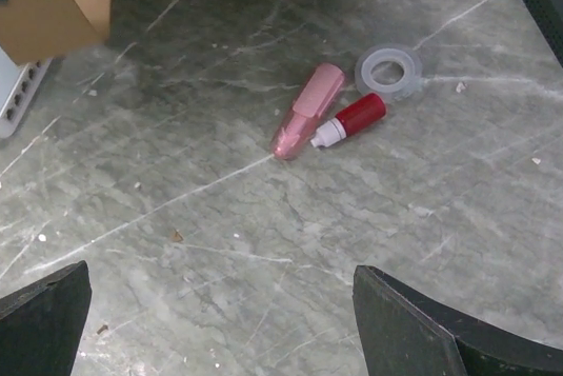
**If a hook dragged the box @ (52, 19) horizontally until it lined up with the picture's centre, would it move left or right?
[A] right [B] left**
[A]

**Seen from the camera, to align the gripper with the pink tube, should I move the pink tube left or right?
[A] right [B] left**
[B]

